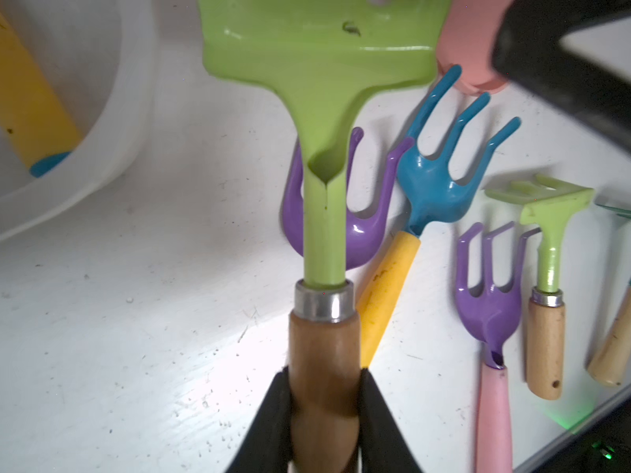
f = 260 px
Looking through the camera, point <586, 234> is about 23.9 cm away.
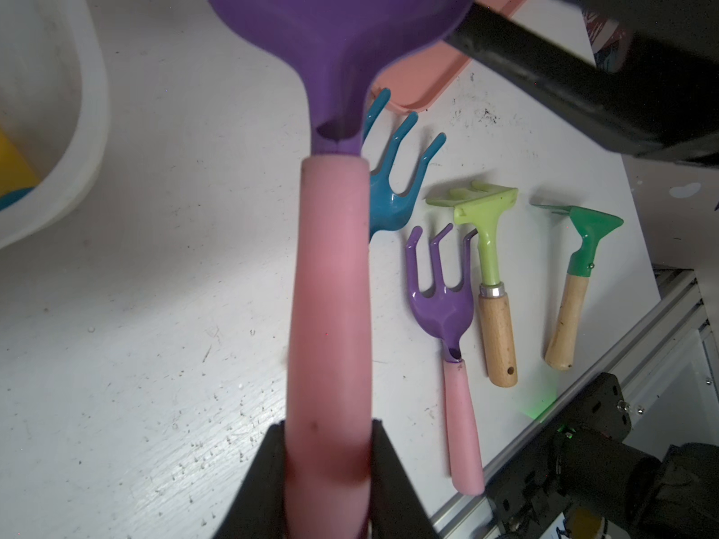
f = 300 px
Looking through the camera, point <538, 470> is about 31.3 cm away.
